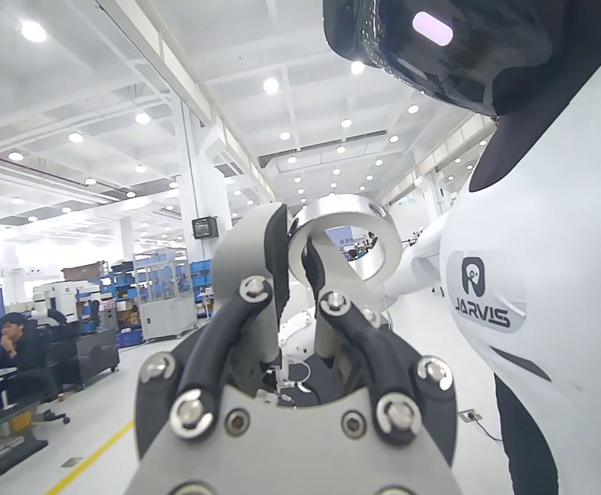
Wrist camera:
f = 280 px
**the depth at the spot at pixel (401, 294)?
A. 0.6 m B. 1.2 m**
A

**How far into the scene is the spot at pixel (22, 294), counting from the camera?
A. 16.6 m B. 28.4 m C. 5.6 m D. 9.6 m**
C

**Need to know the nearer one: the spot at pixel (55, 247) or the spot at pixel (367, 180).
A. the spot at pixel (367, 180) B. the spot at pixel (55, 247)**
B

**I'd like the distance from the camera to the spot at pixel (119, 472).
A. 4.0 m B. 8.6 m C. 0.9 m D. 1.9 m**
D

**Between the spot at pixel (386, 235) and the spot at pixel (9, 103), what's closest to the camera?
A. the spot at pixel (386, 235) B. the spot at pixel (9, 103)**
A

